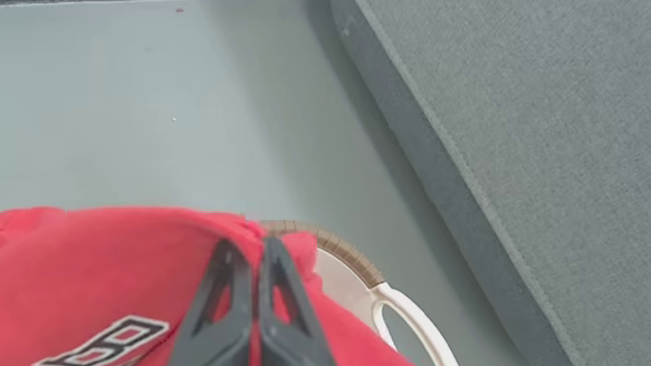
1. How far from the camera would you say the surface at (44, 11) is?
Around 0.513 m.
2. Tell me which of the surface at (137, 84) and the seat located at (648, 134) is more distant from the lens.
The surface at (137, 84) sits farther back.
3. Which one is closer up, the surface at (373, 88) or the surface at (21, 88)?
The surface at (21, 88) is nearer the lens.
